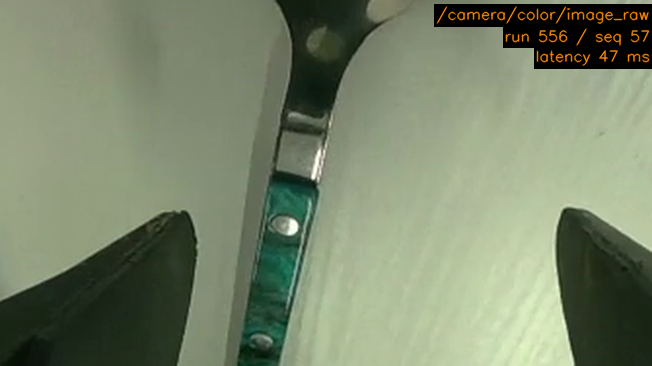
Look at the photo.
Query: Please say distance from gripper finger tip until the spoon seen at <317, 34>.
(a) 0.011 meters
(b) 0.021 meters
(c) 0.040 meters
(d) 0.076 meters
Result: (c)
